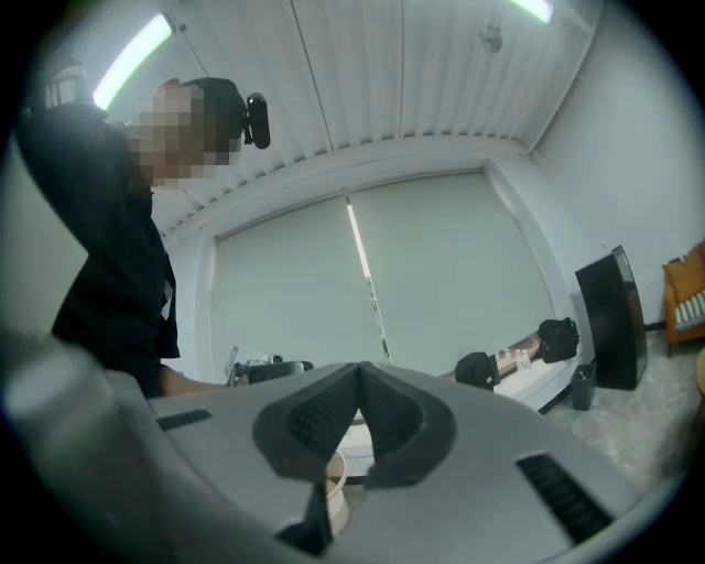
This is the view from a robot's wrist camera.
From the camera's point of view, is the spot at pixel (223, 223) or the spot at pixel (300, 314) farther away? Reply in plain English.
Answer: Given the spot at pixel (300, 314) and the spot at pixel (223, 223), the farther one from the lens is the spot at pixel (223, 223).
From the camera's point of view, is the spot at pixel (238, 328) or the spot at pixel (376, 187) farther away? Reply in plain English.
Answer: Given the spot at pixel (376, 187) and the spot at pixel (238, 328), the farther one from the lens is the spot at pixel (376, 187).
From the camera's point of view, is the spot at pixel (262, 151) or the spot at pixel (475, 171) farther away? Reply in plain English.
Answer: Given the spot at pixel (475, 171) and the spot at pixel (262, 151), the farther one from the lens is the spot at pixel (475, 171).
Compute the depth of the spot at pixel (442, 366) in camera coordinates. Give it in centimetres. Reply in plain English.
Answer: From the viewpoint of this photo, the spot at pixel (442, 366) is 109 cm away.
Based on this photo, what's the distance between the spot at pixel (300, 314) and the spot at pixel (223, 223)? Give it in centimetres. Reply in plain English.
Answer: The direct distance between the spot at pixel (300, 314) and the spot at pixel (223, 223) works out to 150 cm.
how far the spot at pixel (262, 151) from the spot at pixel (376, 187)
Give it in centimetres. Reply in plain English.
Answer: The spot at pixel (262, 151) and the spot at pixel (376, 187) are 121 cm apart.
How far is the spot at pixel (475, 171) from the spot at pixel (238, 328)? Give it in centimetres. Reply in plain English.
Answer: From the spot at pixel (475, 171) to the spot at pixel (238, 328) it is 314 cm.
